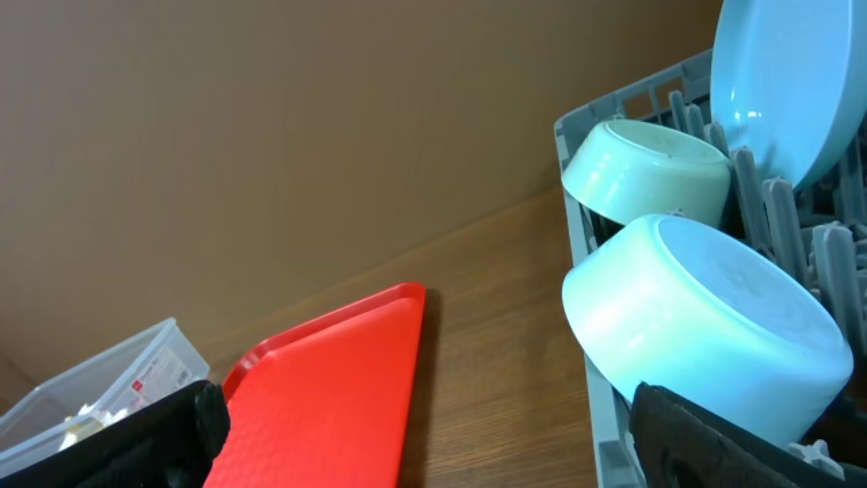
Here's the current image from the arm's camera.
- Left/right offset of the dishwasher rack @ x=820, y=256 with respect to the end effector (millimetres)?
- Right by 182 millimetres.
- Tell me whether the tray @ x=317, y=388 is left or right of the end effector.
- Left.
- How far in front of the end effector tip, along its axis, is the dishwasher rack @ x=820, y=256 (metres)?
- 0.112 metres.
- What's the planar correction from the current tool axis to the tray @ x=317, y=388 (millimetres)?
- Left by 122 millimetres, down by 268 millimetres.
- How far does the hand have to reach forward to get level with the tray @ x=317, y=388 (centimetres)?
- 29.2 centimetres.
